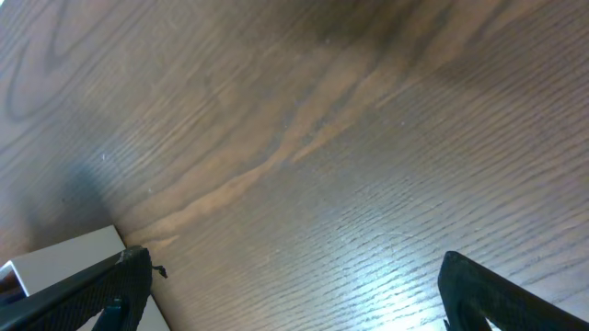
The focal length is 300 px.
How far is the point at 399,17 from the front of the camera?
7.76 inches

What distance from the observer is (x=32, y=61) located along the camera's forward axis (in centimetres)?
34.4

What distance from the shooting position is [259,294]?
0.864ft

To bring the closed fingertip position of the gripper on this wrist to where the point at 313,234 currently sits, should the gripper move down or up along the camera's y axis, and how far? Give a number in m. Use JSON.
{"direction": "down", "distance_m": 0.022}

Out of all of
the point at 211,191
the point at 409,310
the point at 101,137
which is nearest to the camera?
the point at 409,310

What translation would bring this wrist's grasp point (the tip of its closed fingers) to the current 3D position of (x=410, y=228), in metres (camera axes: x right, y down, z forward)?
(0.084, 0.011, 0.115)

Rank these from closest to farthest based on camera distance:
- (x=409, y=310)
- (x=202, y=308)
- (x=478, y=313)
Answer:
(x=478, y=313) < (x=409, y=310) < (x=202, y=308)

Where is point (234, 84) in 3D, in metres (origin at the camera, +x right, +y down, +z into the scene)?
(-0.048, -0.067, 0.249)

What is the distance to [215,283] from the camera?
0.921 feet

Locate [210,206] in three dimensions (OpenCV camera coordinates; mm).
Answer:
(-74, 39, 273)

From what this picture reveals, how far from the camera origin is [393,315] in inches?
8.72

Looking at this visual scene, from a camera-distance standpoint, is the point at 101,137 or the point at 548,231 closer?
the point at 548,231

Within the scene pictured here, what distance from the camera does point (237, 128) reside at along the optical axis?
0.829ft

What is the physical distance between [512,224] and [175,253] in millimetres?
281

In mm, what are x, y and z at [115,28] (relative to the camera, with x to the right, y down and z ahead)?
(-174, -134, 291)

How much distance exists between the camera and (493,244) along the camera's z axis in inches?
7.56

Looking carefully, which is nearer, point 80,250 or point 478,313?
point 478,313

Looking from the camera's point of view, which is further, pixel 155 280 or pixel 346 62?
pixel 155 280

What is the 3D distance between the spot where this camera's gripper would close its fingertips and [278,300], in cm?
18.2

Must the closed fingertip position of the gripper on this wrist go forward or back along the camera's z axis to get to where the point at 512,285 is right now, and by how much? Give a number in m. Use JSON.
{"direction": "back", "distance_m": 0.025}

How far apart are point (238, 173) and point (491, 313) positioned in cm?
21.1

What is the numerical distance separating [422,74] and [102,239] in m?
0.33

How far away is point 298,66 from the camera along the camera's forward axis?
227 millimetres

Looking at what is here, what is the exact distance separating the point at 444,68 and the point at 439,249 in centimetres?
12.1

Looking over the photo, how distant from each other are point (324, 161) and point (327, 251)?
7.1cm

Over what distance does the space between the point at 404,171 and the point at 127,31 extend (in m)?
0.28

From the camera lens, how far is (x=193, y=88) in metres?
0.27
